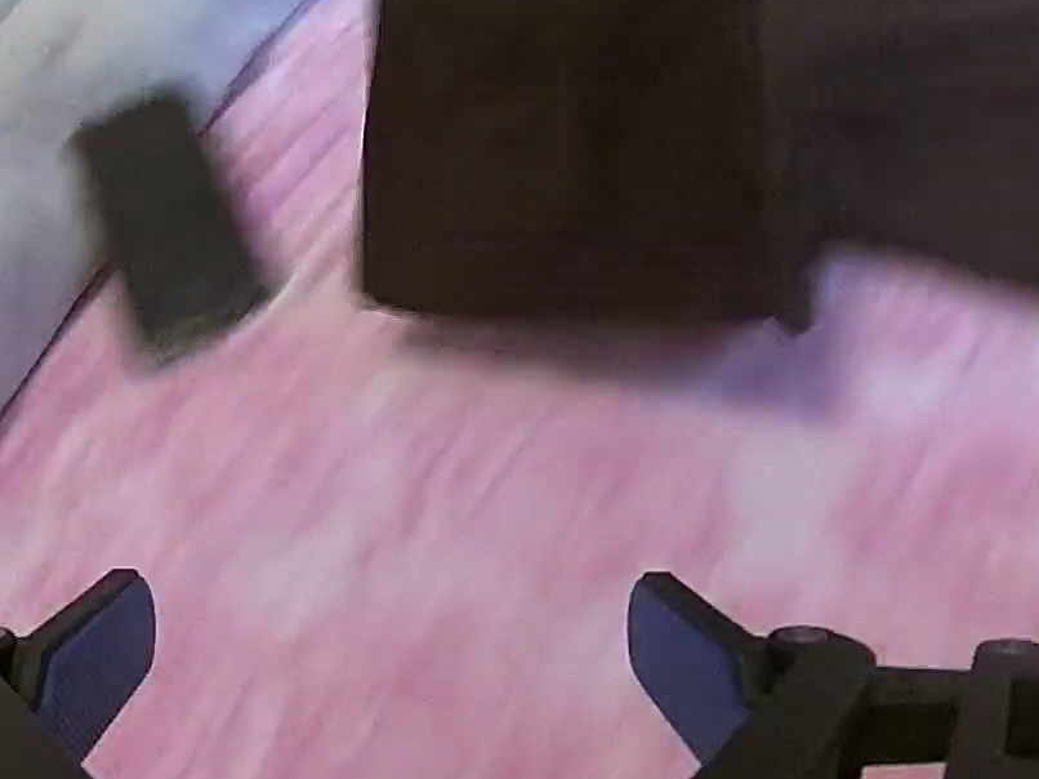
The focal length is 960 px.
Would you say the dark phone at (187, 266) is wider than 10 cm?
No.
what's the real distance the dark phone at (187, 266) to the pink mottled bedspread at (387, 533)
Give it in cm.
It comes to 18.8 cm.
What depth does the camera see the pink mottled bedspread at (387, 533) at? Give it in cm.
It's about 34.0 cm away.
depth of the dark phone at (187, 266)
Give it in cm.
Depth: 45.5 cm.
